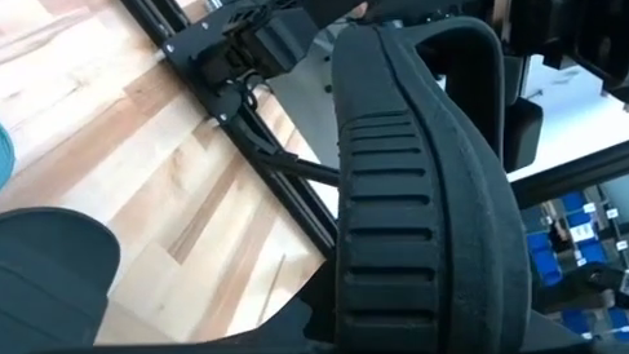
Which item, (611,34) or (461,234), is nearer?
(461,234)

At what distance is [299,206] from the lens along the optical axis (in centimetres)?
69.0

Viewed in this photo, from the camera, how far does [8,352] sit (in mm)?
216

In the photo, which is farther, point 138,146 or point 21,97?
point 138,146

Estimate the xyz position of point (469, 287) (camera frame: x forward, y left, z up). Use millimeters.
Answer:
(59, -23, -16)

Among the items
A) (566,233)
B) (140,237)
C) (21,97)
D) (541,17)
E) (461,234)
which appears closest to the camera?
(461,234)

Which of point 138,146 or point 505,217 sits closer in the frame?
point 505,217

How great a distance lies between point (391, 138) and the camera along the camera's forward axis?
0.248 feet

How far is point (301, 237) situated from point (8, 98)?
16.84 inches

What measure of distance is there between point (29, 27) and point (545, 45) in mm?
451

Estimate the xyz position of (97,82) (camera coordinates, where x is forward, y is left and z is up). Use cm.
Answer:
(46.4, 23.0, 10.1)

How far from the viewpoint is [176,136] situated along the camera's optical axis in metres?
0.532

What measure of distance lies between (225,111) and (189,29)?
0.406 feet

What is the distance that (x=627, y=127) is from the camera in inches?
133.36

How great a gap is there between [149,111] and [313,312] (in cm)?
49.3

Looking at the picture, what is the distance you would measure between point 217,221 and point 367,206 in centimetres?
49.0

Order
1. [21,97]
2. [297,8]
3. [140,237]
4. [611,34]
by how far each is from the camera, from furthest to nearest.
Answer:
[297,8] > [140,237] > [21,97] > [611,34]

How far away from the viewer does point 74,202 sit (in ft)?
1.280

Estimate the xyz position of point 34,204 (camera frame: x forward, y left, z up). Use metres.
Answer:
(0.361, 0.231, -0.023)

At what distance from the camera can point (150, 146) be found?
19.35 inches

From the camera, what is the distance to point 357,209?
0.220 ft

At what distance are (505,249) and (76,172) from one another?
0.423 m

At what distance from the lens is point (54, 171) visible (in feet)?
1.269
